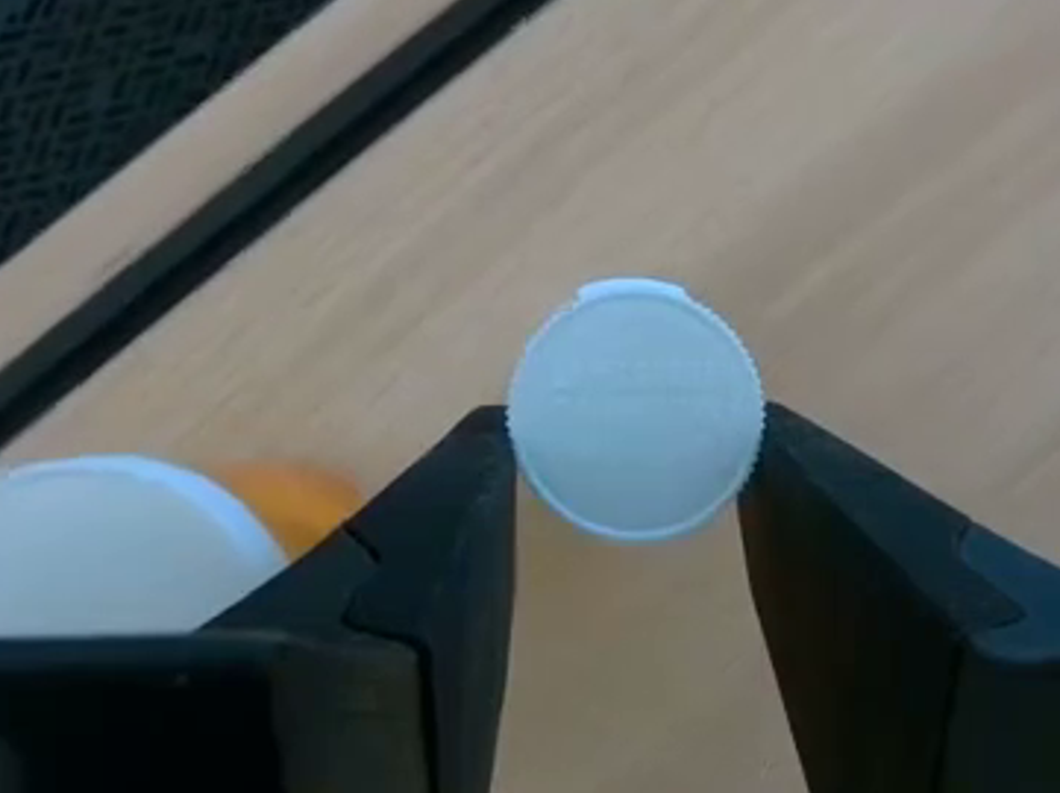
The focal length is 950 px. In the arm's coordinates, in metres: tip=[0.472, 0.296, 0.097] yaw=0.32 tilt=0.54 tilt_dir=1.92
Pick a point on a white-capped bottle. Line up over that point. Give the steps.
White-capped bottle: pixel (635, 409)
Going straight down, the gripper lands at: (623, 451)
Gap right in the image: about 0.000 m
Gap up in the image: about 0.004 m
Image right, in the arm's axes = (cos(yaw), sin(yaw)) = (cos(0.32), sin(0.32)) = (0.949, 0.315)
Image up, in the arm's axes = (-sin(yaw), cos(yaw)) = (-0.315, 0.949)
Move = gap right * image right + gap up * image up = 0.000 * (0.949, 0.315) + 0.004 * (-0.315, 0.949) = (-0.001, 0.004) m
New position = tip + move = (0.472, 0.296) + (-0.001, 0.004) = (0.471, 0.300) m
Distance to move = sqrt((-0.001)^2 + 0.004^2) = 0.004 m
Already lined up (within 0.02 m)? 0.004 < 0.02, so yes
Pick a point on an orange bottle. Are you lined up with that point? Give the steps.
Orange bottle: pixel (295, 509)
Going straight down, the gripper lands at: (623, 451)
Gap right in the image: about -0.045 m
Gap up in the image: about -0.007 m
Image right, in the arm's axes = (cos(yaw), sin(yaw)) = (cos(0.32), sin(0.32)) = (0.949, 0.315)
Image up, in the arm's axes = (-sin(yaw), cos(yaw)) = (-0.315, 0.949)
Move = gap right * image right + gap up * image up = -0.045 * (0.949, 0.315) + (-0.007) * (-0.315, 0.949) = (-0.040, -0.021) m
New position = tip + move = (0.472, 0.296) + (-0.040, -0.021) = (0.432, 0.275) m
Distance to move = sqrt((-0.040)^2 + (-0.021)^2) = 0.045 m
Lined up (within 0.02 m)? 0.045 >= 0.02, so no
